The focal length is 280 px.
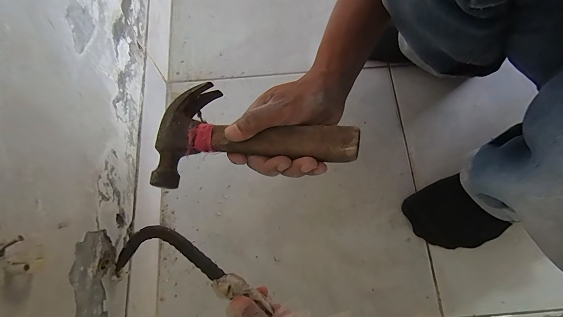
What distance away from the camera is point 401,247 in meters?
0.423

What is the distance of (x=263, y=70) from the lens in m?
0.506

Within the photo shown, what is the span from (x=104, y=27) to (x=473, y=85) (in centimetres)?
55.4

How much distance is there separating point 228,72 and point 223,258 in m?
0.317

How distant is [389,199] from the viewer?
17.31 inches

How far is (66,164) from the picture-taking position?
23.8cm

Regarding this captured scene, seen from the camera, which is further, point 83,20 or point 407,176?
point 407,176

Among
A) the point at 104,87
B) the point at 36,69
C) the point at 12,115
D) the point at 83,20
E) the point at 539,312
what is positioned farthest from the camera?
the point at 539,312

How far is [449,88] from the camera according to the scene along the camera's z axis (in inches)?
19.60

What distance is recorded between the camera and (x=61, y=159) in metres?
0.233

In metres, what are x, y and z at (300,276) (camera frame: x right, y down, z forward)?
(0.028, 0.169, 0.402)

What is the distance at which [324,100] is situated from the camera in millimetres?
276

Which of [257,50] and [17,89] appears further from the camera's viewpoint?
[257,50]

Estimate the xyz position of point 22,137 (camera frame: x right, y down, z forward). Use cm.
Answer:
(-18.3, -1.5, 19.7)

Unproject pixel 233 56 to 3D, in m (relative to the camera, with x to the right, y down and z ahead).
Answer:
(-0.088, -0.187, 0.517)

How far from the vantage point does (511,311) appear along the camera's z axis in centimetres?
40.0

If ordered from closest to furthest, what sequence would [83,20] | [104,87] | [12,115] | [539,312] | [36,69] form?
[12,115] → [36,69] → [83,20] → [104,87] → [539,312]

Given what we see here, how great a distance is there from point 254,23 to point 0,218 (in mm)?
481

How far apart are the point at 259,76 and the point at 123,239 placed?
335 mm

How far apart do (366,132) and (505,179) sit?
11.70 inches

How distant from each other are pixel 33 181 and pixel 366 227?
39.1 cm

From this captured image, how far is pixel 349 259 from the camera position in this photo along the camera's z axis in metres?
0.411

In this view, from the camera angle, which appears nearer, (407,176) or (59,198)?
(59,198)
